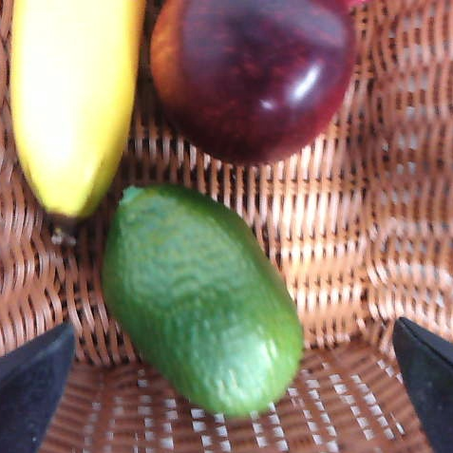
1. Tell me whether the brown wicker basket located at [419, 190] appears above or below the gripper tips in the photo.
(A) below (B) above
B
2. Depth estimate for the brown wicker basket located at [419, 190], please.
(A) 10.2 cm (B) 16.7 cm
B
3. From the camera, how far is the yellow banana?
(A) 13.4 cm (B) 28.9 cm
A
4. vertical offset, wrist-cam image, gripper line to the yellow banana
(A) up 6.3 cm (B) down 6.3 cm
A
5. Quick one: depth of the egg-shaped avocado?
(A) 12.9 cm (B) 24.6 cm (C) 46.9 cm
A
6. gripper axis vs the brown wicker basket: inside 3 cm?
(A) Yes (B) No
B
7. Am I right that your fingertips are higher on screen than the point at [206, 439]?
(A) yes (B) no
A
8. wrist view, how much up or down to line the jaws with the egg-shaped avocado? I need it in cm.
Up 0.6 cm
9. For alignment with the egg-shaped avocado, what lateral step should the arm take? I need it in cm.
Left 1.2 cm
